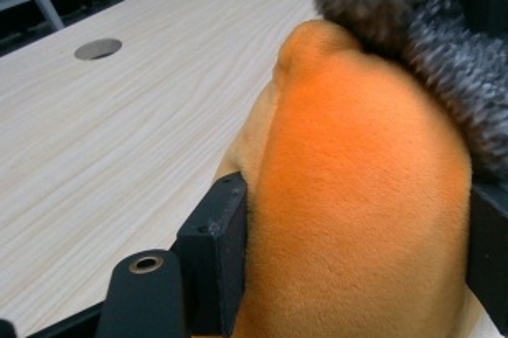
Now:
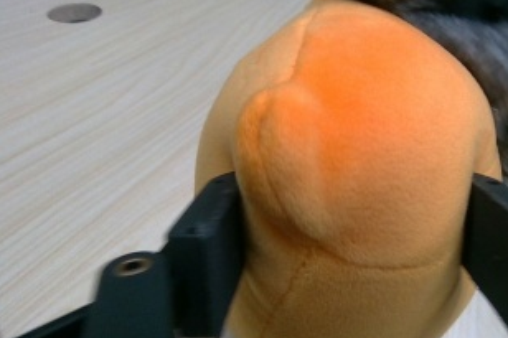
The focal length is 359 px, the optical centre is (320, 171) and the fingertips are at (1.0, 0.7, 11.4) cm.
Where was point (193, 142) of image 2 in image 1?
[207, 166]
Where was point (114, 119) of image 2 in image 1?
[135, 149]
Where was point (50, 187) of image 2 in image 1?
[80, 220]
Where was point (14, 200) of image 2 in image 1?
[50, 235]
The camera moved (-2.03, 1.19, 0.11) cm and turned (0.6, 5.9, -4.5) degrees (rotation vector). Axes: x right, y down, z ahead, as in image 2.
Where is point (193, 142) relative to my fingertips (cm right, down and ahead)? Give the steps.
Match in image 1: (207, 166)
Lens distortion: small
Without the rotation = (207, 166) rotated by (-0.6, -5.9, 4.5) degrees = (166, 159)
Disparity in x = 166 − 193 = -27 px
Pixels from centre = 166 − 320 = -154 px
Depth = (focal length × move right − pixels from centre × move ahead) / disparity = (359 × (-2.03) − (-154) × 0.11) / (-27) = (-728.77 − (-16.94)) / (-27) = -711.83 / (-27) = 26.4 cm
Right of the camera = (x − centre x) × depth / focal length = (193 − 320) × 26.4 / 359 = -9.3 cm
Down from the camera = (y − centre y) × depth / focal length = (142 − 171) × 26.4 / 359 = -2.1 cm
Offset = (right, down, depth) − fingertips = (-9.3, -2.1, 26.4) − (1.0, 0.7, 11.4) = (-10.3, -2.8, 15.0) cm
Between the fingers? no
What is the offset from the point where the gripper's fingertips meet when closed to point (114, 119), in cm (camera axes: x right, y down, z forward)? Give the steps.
Match in image 1: (135, 149)
Lens distortion: small
Without the rotation = (135, 149) rotated by (-0.6, -5.9, 4.5) degrees = (88, 135)
Disparity in x = 88 − 114 = -26 px
Pixels from centre = 88 − 320 = -232 px
Depth = (focal length × move right − pixels from centre × move ahead) / disparity = (359 × (-2.03) − (-232) × 0.11) / (-26) = (-728.77 − (-25.52)) / (-26) = -703.25 / (-26) = 27.0 cm
Right of the camera = (x − centre x) × depth / focal length = (114 − 320) × 27.0 / 359 = -15.5 cm
Down from the camera = (y − centre y) × depth / focal length = (119 − 171) × 27.0 / 359 = -3.9 cm
Offset = (right, down, depth) − fingertips = (-15.5, -3.9, 27.0) − (1.0, 0.7, 11.4) = (-16.5, -4.6, 15.6) cm
Between the fingers? no
